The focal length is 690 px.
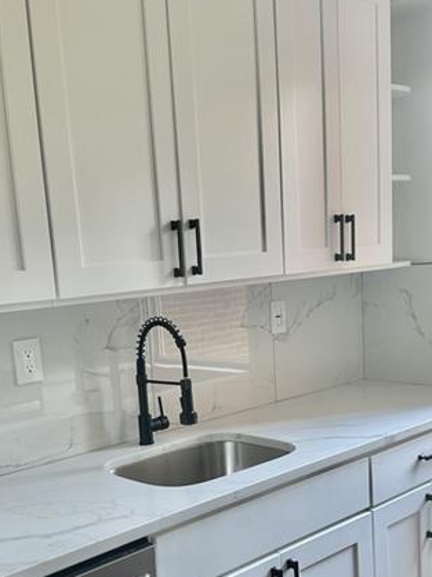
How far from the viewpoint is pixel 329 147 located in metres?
2.34

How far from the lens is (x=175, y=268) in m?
1.88

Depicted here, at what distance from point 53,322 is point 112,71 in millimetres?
687

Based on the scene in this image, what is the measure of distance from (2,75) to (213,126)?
2.05 feet

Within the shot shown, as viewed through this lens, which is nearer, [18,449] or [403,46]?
[18,449]

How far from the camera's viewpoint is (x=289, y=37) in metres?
2.19

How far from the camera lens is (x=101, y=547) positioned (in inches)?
53.1

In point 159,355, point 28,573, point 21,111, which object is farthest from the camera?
point 159,355

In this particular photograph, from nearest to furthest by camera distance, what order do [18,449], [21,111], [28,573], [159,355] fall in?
[28,573] → [21,111] → [18,449] → [159,355]

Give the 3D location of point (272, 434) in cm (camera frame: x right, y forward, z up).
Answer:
(18, 211, -45)

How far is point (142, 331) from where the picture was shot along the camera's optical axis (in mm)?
2021

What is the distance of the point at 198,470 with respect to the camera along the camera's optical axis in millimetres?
2137

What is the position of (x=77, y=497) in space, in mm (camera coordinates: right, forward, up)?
(-335, 1617, -506)

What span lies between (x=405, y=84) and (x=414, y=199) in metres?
0.44

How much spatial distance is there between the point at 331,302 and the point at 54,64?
5.18 feet

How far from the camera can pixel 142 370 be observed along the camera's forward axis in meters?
2.02

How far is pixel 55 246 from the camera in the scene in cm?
164

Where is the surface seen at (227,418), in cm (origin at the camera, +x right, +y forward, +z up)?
(4, 235, -45)

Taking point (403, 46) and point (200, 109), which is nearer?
point (200, 109)

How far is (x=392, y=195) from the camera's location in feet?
9.33

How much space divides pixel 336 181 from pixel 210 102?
59 cm

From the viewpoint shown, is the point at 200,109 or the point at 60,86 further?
the point at 200,109

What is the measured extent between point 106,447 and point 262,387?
722 millimetres
